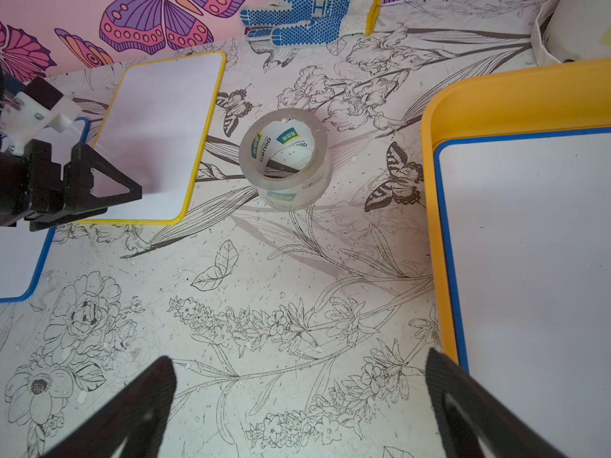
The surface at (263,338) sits 26.7 cm from the camera.
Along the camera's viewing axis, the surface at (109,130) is 43.2 cm out.
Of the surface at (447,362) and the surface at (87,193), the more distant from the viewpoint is the surface at (87,193).
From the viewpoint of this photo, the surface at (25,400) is 29.6 cm away.
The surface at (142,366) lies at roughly 28.2 cm from the camera.
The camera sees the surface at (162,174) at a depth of 37.2 cm.
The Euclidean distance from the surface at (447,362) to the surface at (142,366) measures 31.5 cm.
